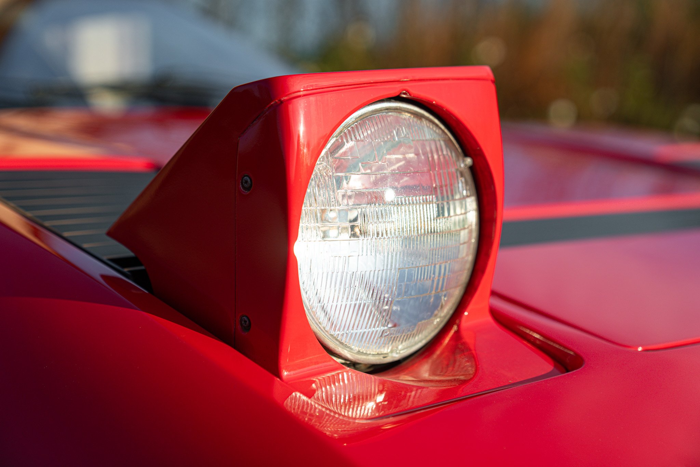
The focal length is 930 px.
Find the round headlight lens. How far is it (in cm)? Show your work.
Location: (386, 232)
Opposite edges: (367, 362), (405, 104)
Span in pixels = sqrt((405 - 367)^2 + (362 - 104)^2) = 261 px
Real span ≈ 17.3 cm
Distance from the camera = focal length * real span / span in pixels = 930 * 17.3 / 261 = 61.6 cm
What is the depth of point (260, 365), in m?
0.593
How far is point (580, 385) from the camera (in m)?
0.616
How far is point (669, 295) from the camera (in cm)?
76.2
